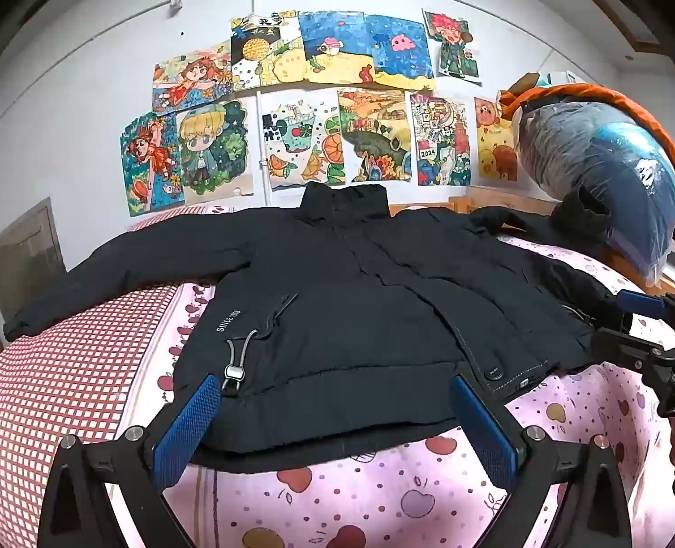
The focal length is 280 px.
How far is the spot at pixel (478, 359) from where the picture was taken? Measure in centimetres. It's roughly 18.1 cm from the lens.
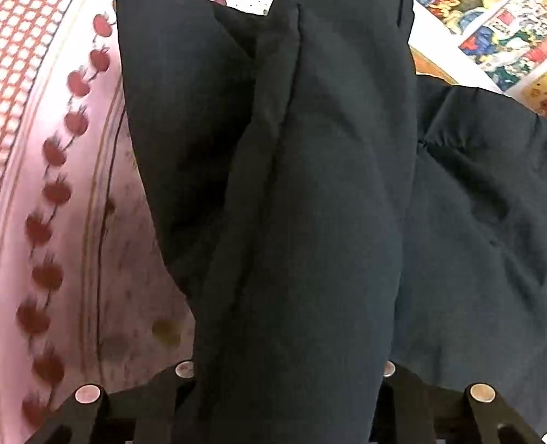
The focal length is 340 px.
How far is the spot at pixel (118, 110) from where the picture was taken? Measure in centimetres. It's roughly 19.9 cm from the lens.
